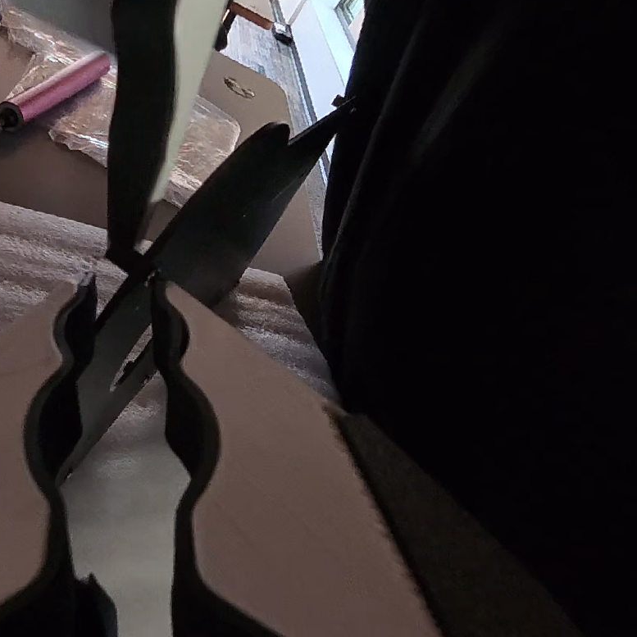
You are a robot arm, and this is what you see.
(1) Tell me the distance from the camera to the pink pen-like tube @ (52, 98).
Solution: 431 millimeters.
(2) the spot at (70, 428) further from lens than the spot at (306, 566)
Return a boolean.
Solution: True
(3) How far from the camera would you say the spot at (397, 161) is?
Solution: 344 millimeters.
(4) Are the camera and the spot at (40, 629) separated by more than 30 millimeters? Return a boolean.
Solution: True
